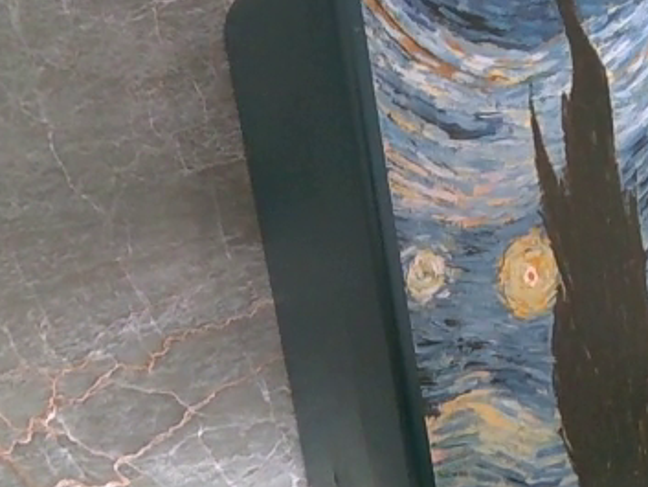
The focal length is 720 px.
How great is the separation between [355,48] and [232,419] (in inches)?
3.98

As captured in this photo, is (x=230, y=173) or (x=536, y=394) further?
(x=230, y=173)

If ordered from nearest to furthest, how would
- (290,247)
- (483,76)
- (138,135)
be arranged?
(483,76)
(290,247)
(138,135)

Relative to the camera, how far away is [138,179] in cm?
15.2

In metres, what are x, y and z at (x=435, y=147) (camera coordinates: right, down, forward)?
(0.014, -0.012, 0.088)

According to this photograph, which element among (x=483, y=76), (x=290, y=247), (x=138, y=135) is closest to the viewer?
(x=483, y=76)

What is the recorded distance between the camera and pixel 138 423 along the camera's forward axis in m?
0.15

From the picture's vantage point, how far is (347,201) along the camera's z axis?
3.66 inches

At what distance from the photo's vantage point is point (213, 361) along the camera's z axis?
15.9 centimetres

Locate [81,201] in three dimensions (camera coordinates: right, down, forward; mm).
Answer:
(-48, -8, 149)

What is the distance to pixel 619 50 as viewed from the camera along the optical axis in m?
0.10

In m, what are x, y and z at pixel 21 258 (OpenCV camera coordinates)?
(-0.059, 0.003, 0.146)

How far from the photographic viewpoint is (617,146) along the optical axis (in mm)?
97

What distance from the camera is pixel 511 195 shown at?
0.302 ft

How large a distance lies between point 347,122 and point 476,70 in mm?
17

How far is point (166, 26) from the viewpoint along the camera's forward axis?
0.15 metres

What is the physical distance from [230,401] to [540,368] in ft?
0.28

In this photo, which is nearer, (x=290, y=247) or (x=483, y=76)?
(x=483, y=76)

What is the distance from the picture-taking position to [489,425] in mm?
92

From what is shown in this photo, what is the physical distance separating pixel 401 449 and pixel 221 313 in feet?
0.25

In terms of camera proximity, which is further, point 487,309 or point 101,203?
point 101,203

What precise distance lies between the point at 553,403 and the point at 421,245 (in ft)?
0.10
